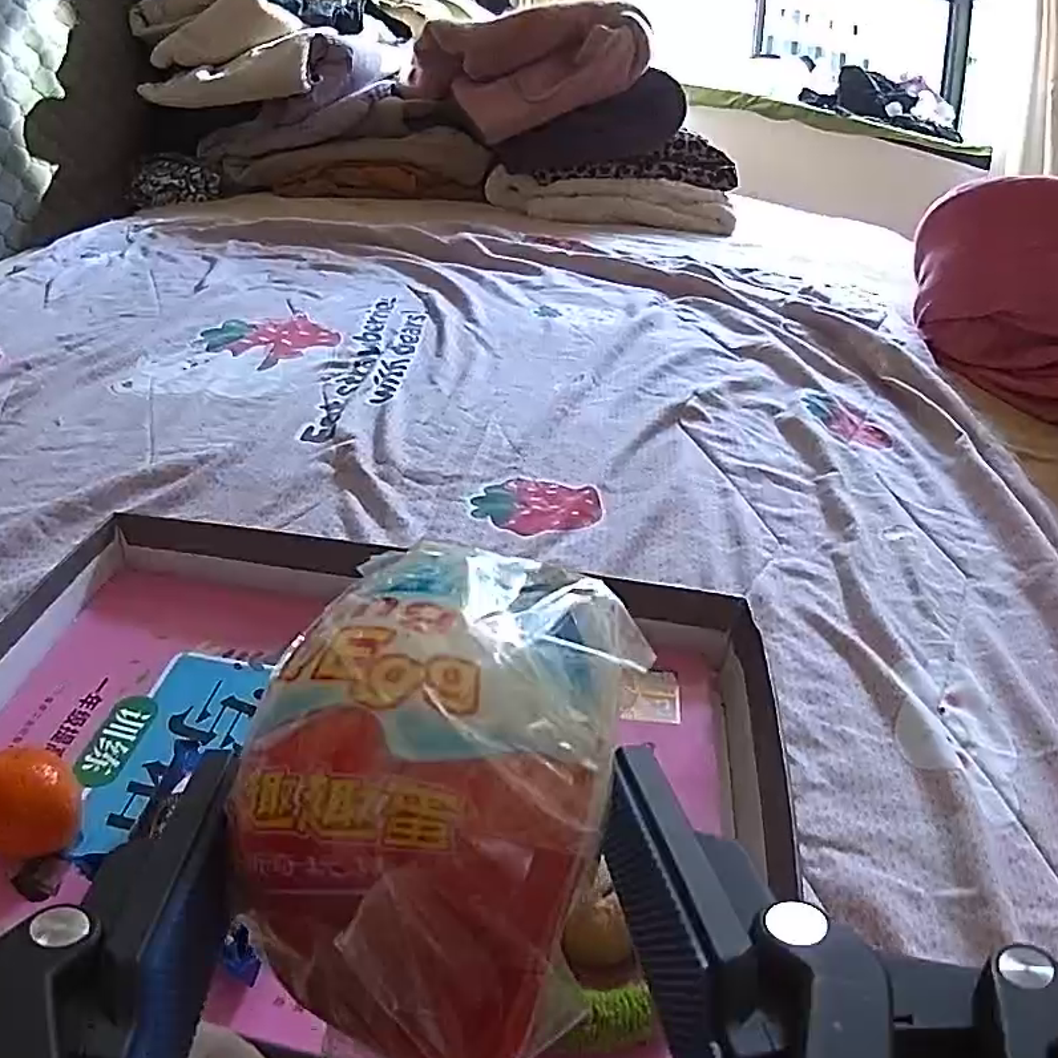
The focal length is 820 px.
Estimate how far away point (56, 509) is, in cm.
41.3
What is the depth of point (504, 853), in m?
0.086
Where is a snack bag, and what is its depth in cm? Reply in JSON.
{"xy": [420, 799], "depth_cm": 8.7}
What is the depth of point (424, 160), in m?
1.168
